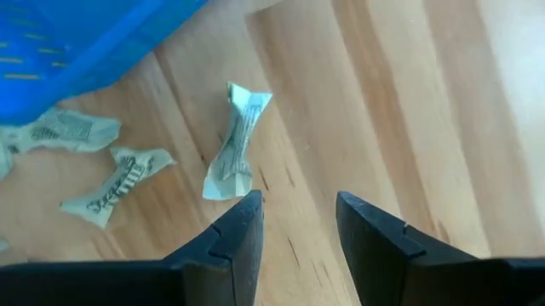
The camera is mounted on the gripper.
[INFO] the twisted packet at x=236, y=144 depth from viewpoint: 13 centimeters
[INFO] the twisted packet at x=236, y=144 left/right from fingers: left by 3 centimeters
